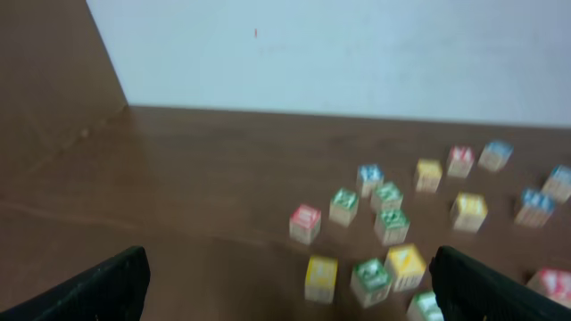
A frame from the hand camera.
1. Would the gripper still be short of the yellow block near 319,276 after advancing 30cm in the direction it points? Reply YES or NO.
NO
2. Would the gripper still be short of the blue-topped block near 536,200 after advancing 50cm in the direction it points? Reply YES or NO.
NO
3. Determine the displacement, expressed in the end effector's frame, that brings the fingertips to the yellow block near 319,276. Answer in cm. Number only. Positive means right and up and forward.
(3.4, -16.6, 14.5)
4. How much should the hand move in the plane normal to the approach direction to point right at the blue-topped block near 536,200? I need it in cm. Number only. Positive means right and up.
(31.8, -13.3)
